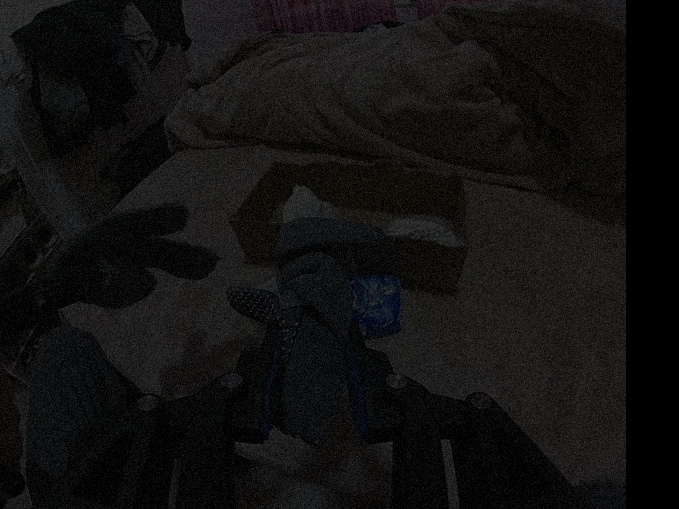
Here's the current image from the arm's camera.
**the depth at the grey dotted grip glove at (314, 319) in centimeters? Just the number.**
10.3

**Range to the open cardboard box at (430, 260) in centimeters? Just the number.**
24.6

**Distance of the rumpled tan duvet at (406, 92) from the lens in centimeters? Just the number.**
38.0

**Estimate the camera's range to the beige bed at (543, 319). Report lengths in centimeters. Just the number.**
21.7

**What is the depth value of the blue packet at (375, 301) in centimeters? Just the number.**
25.6

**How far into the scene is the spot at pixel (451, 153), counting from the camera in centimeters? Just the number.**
39.0

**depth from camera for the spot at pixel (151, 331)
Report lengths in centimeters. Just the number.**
30.3

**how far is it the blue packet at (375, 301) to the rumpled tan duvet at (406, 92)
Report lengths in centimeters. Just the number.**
34.2

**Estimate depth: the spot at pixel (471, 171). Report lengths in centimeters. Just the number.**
39.0

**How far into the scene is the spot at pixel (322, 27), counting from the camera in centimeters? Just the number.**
202.9

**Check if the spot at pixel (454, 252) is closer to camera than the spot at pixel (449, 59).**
yes

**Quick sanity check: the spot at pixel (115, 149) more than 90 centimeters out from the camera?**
yes

